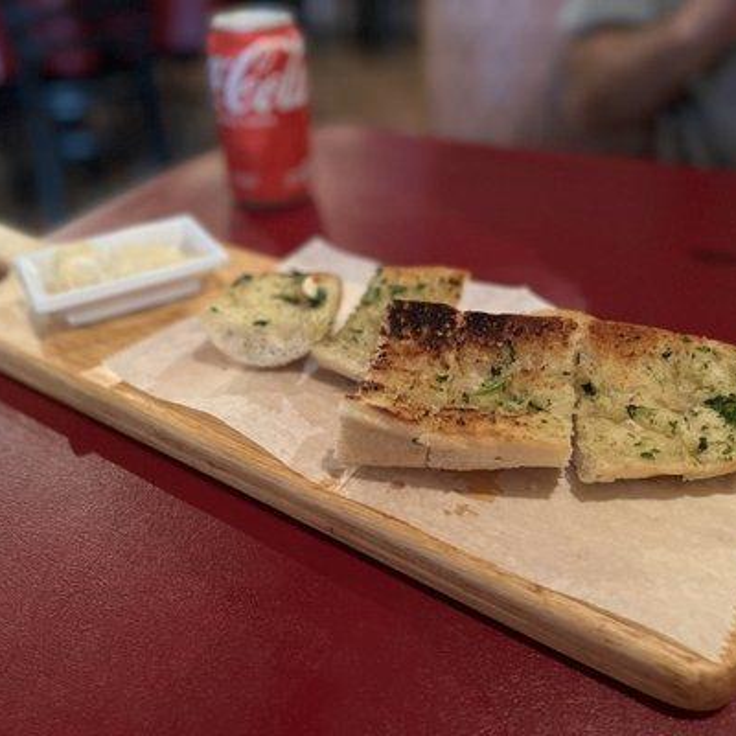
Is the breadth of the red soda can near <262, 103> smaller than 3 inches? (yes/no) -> Yes.
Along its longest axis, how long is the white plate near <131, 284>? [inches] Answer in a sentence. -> It's about 3.9 inches long.
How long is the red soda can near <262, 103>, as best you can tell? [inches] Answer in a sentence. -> It's about 4.7 inches long.
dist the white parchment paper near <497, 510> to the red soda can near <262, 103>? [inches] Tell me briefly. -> Around 13.3 inches, point to point.
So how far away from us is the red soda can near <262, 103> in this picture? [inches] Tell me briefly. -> Roughly 27.3 inches.
